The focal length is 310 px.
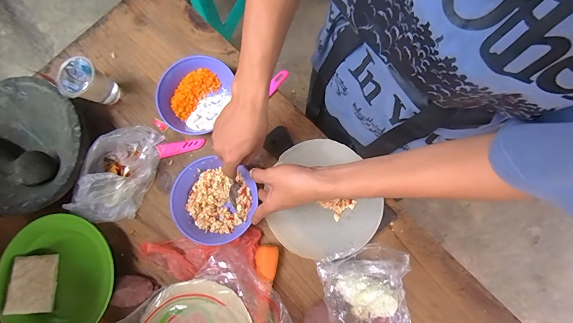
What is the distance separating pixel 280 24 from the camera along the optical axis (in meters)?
0.389

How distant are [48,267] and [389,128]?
649mm

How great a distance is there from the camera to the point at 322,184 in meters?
0.383

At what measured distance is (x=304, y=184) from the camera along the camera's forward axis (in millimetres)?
391

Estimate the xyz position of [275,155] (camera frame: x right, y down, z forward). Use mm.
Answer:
(-21, -11, 577)

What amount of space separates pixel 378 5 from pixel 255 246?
41.5 centimetres

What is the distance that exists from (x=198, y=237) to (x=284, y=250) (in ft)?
0.501

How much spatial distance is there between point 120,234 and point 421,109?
1.825 ft

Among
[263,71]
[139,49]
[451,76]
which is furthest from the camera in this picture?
[139,49]

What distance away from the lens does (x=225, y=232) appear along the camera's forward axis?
1.798ft

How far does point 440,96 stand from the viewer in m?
0.262

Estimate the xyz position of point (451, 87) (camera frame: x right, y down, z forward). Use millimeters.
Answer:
(129, -58, 243)

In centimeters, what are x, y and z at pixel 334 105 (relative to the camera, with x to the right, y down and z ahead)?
(7.6, -8.8, 49.1)

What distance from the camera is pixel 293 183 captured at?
39.6cm

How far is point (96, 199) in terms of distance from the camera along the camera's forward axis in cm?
55.4

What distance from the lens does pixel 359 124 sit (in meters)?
0.470

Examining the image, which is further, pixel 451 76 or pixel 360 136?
pixel 360 136

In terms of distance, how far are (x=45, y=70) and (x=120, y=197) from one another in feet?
1.200

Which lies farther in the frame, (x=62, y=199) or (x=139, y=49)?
(x=139, y=49)

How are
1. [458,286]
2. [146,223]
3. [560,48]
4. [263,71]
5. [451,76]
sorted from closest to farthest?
1. [560,48]
2. [451,76]
3. [263,71]
4. [458,286]
5. [146,223]

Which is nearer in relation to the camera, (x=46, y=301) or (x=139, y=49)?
(x=46, y=301)

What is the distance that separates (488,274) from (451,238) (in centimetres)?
20.1

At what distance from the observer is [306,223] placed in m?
0.544
